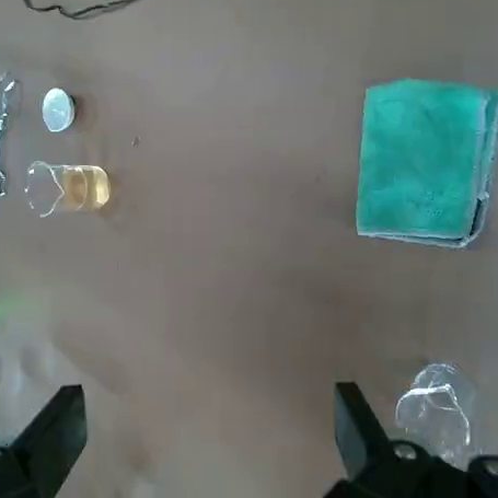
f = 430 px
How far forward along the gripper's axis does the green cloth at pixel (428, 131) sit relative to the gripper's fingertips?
Around 9.6 inches
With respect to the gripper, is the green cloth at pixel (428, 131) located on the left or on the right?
Right
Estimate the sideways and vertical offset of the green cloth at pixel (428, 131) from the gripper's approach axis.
7.1 inches right; 4.8 inches up
